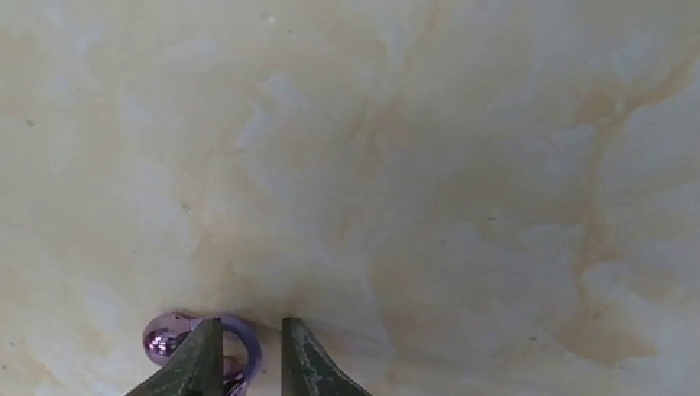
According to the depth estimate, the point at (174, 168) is 127 mm from the camera.
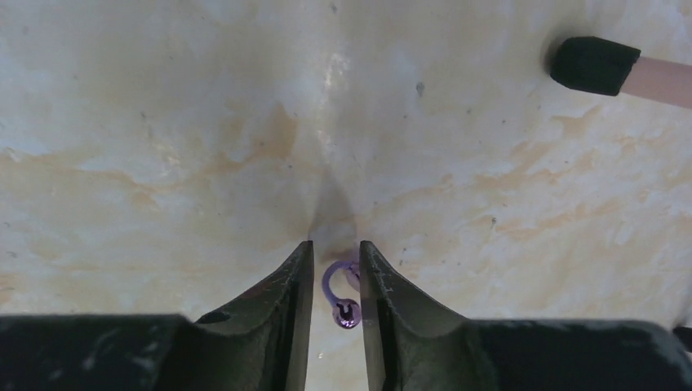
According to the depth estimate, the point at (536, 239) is 196 mm from the camera.
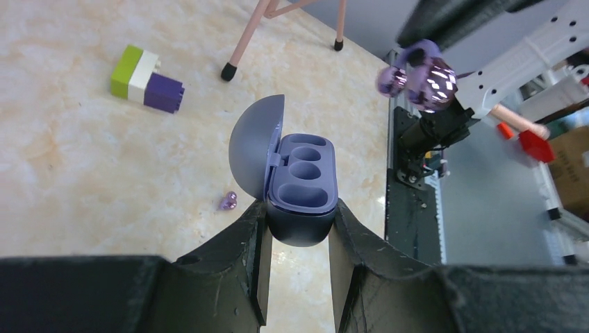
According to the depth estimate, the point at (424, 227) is 527 mm from the camera.
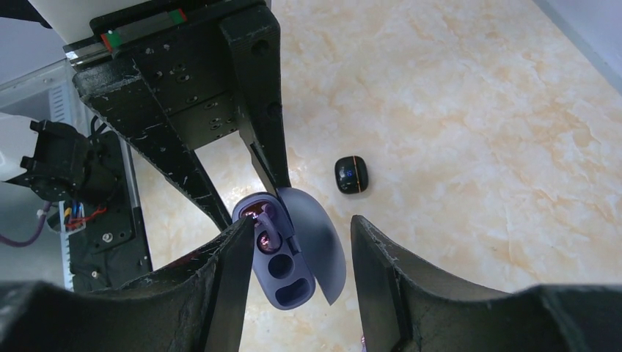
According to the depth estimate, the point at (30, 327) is 32 mm from the camera.
